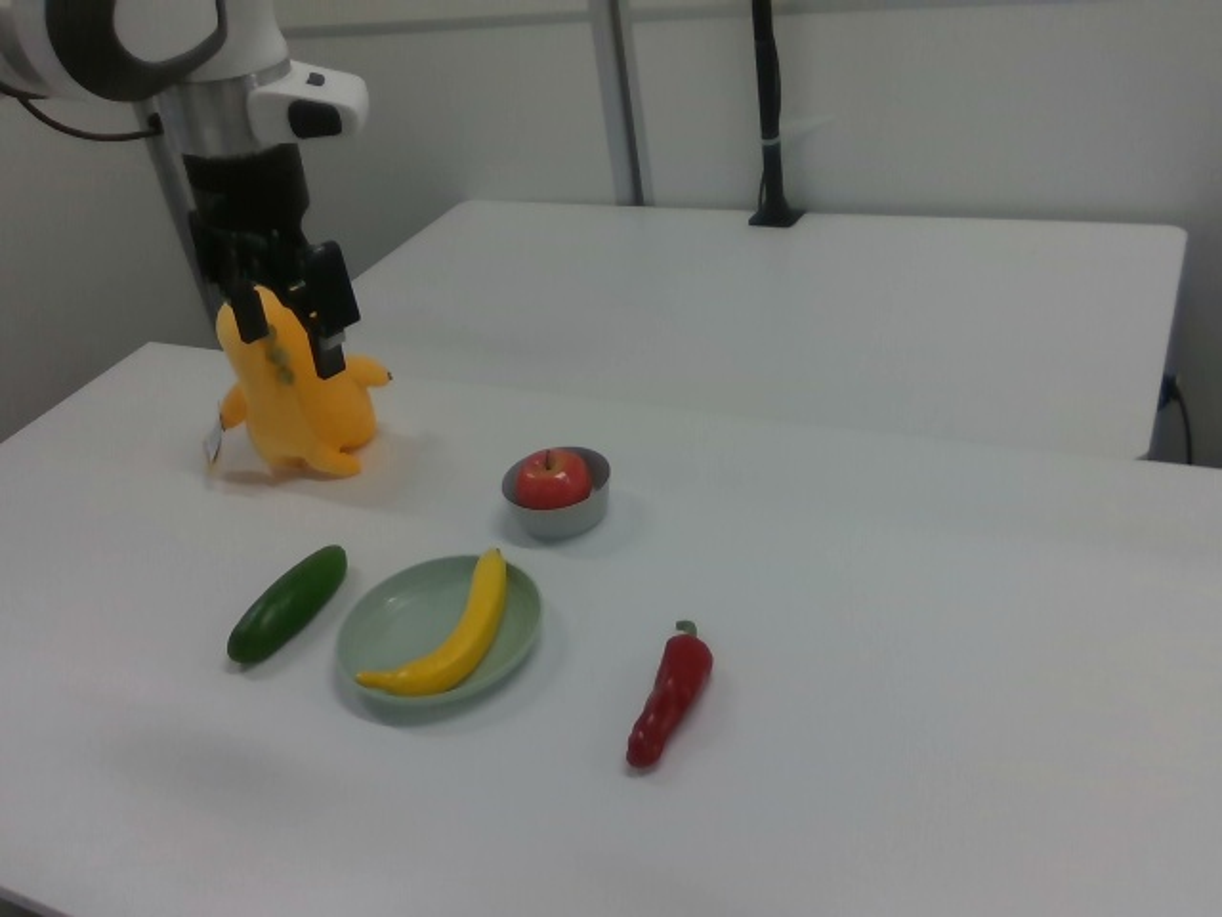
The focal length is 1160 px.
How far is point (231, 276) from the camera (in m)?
0.833
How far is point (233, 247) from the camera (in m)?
0.811
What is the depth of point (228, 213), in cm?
76.2
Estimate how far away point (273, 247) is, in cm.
78.8
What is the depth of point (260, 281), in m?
0.823
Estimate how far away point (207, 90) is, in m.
0.710
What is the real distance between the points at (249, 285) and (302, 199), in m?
0.113
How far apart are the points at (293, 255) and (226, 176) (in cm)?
6.7
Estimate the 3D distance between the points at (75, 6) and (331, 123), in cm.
17.2
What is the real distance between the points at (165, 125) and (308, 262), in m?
0.121
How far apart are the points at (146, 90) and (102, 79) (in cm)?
3.0
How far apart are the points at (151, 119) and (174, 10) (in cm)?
13.4
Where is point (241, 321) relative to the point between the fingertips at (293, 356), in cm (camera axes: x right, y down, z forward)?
-4.1, -2.6, 0.6
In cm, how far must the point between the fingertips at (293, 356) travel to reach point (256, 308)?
5.0
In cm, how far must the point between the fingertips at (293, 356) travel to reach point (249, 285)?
6.3
